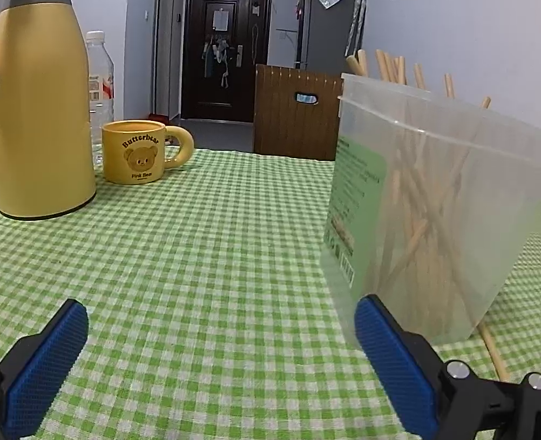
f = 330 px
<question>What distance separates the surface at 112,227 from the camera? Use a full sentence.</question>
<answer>From where the picture was taken, the surface at 112,227 is about 13.0 inches away.</answer>
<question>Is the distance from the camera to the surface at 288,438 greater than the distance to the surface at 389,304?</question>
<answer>Nope.</answer>
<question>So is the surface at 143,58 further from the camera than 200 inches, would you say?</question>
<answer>Nope.</answer>
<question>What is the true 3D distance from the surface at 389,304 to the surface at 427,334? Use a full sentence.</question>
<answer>A string stretched from the surface at 389,304 to the surface at 427,334 would measure 2.3 inches.</answer>
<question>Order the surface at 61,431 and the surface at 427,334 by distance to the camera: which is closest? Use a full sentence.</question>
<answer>Checking the surface at 61,431 against the surface at 427,334, the one with less depth is the surface at 61,431.</answer>
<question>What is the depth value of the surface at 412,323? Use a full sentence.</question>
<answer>The distance from the camera to the surface at 412,323 is 8.4 inches.</answer>
